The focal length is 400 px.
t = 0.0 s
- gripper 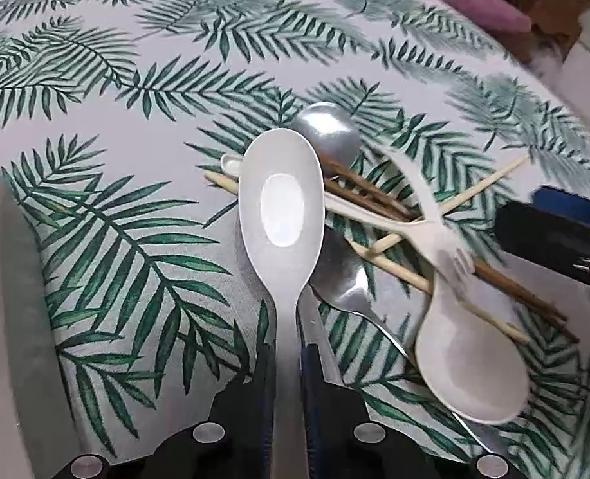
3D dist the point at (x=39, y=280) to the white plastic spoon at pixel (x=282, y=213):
11.4 centimetres.
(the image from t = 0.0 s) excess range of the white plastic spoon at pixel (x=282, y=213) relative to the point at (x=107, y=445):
4.1 centimetres.
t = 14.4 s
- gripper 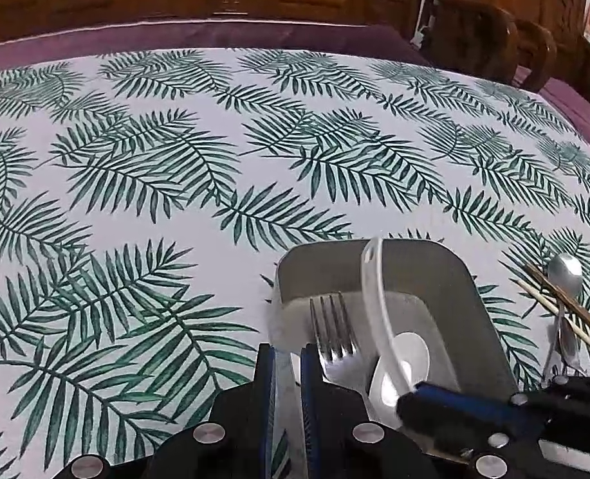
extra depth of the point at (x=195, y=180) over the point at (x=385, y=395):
13.9 centimetres.
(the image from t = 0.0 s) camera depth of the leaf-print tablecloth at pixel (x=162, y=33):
29.5 centimetres.
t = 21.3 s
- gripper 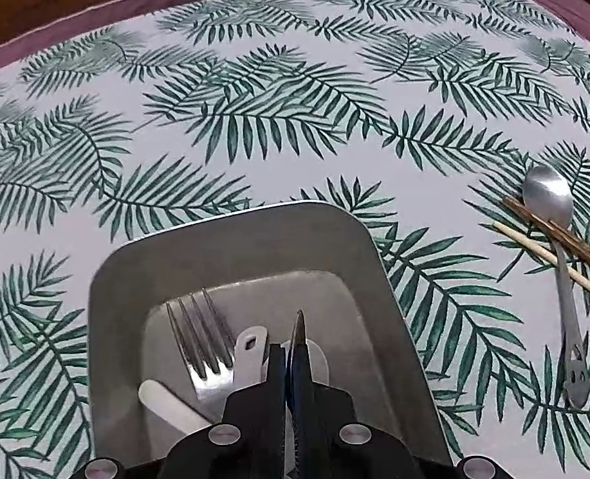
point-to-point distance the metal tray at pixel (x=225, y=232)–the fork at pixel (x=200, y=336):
5.7 centimetres.
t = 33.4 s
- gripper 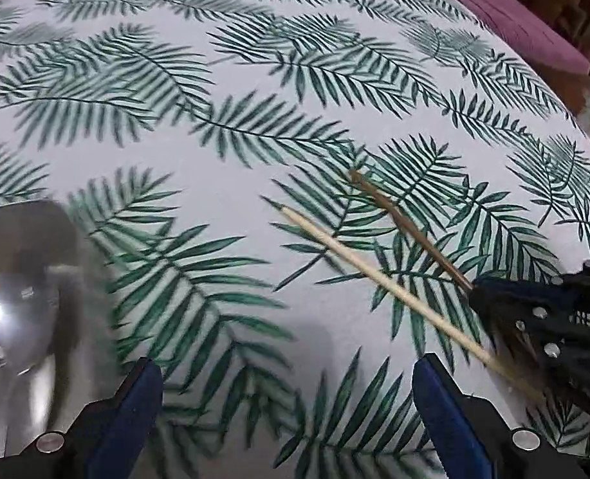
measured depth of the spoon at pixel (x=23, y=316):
13.5 centimetres.
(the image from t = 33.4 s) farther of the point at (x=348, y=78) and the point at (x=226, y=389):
The point at (x=348, y=78).
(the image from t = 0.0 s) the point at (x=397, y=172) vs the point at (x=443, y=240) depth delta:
5.3 centimetres.
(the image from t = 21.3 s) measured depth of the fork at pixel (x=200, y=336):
19.3 centimetres.
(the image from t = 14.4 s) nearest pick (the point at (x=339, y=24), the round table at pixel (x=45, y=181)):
The round table at pixel (x=45, y=181).
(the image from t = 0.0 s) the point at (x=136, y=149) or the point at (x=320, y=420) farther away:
The point at (x=136, y=149).
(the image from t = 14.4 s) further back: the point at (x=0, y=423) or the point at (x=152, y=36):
The point at (x=152, y=36).
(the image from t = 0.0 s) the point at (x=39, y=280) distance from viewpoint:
15.1 centimetres.
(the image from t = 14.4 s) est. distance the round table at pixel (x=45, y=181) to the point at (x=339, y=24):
108.1 centimetres.
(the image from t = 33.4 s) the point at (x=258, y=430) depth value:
16.2 centimetres.
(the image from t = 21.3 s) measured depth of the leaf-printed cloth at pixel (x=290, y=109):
30.2 centimetres.
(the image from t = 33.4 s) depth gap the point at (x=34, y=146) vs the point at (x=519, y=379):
3.5 centimetres.
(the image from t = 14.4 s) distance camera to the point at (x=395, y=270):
26.2 centimetres.
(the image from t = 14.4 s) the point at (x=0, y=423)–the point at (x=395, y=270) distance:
27.9 centimetres.
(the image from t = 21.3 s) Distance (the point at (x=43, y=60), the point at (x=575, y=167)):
64.0 centimetres.
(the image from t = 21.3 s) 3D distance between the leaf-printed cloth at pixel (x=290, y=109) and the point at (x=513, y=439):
27.1 centimetres.
